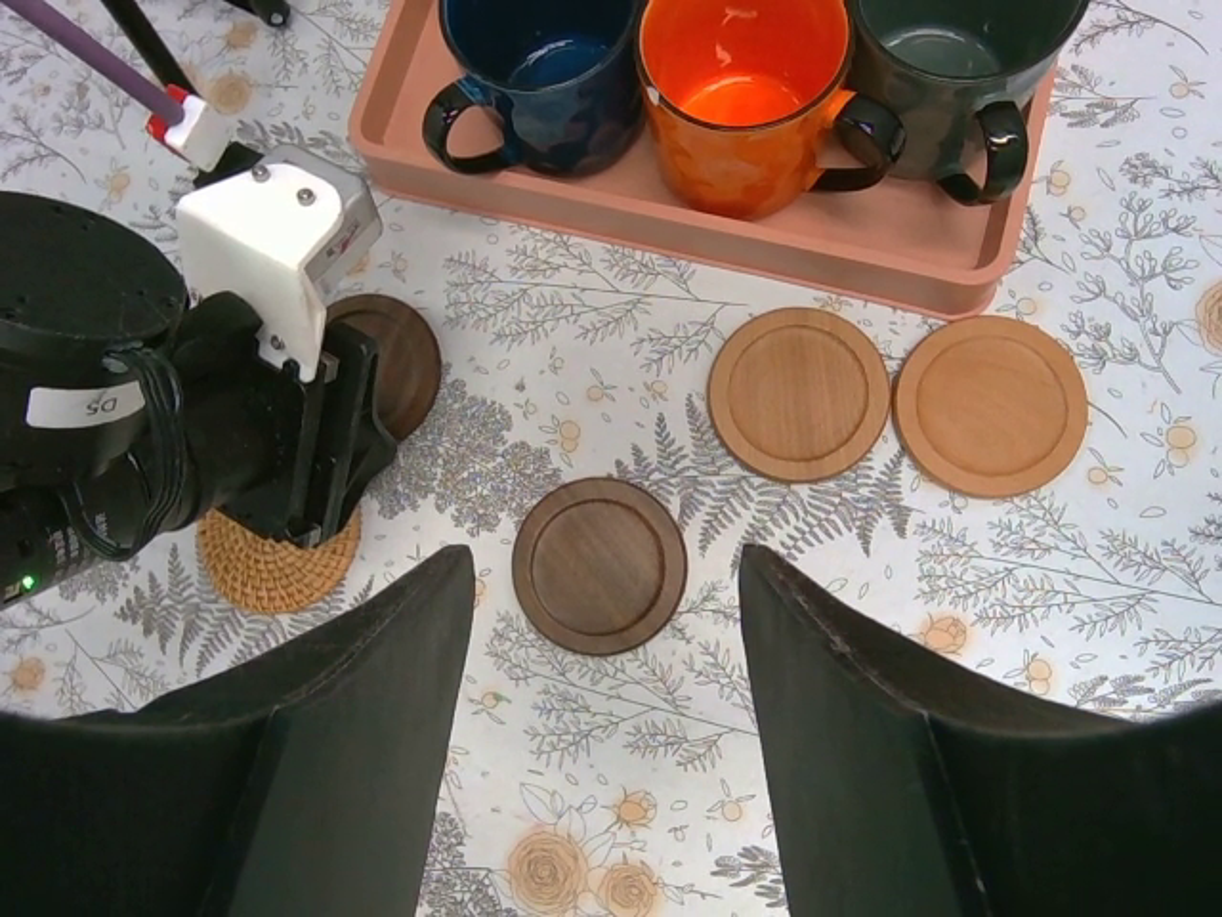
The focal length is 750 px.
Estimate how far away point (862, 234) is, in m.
0.375
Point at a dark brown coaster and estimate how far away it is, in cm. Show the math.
Position in the image: (600, 554)
Opposite edges: (512, 567), (686, 567)
Size in pixels = 686 - 512 = 174 px
True size: about 8.9 cm
Distance from the camera = focal length * true size / size in pixels = 750 * 8.9 / 174 = 38.4 cm
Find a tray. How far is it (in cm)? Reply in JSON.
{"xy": [898, 243], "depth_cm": 37.1}
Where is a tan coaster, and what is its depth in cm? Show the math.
Position in the image: (799, 392)
Opposite edges: (709, 395), (888, 395)
Size in pixels = 888 - 709 = 179 px
True size: about 8.8 cm
Distance from the camera = focal length * true size / size in pixels = 750 * 8.8 / 179 = 36.9 cm
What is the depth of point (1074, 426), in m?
0.356
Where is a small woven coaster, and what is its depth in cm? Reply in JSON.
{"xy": [270, 577], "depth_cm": 40.6}
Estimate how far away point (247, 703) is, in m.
0.073
